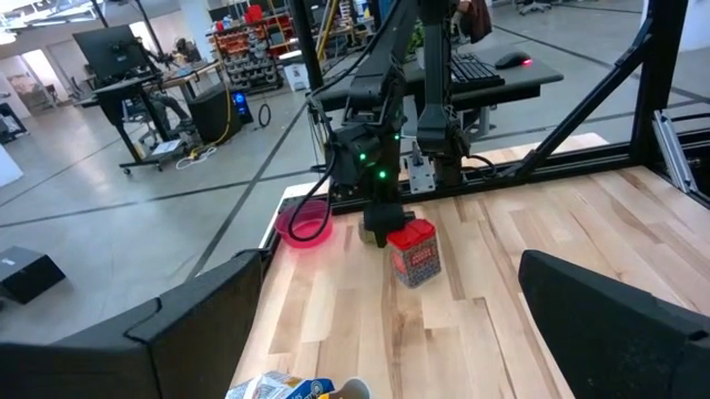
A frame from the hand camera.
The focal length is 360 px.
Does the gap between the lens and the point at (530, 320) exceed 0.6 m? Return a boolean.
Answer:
false
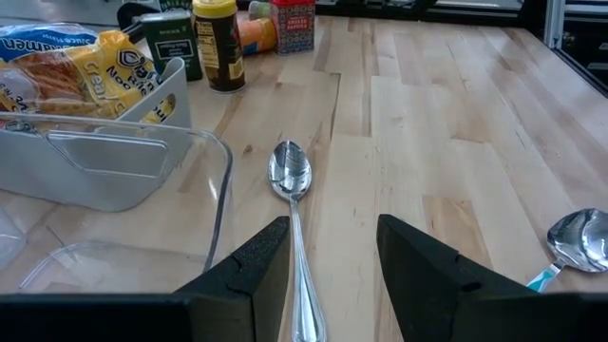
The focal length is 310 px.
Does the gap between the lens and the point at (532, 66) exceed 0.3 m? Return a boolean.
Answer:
true
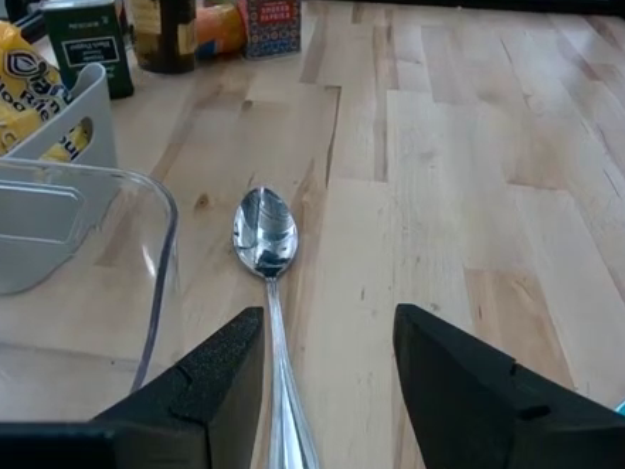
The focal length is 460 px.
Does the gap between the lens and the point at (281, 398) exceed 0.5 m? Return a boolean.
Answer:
false
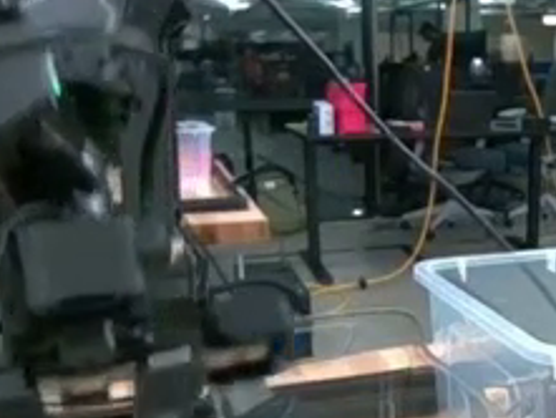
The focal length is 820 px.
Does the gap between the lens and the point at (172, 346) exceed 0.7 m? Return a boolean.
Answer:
false
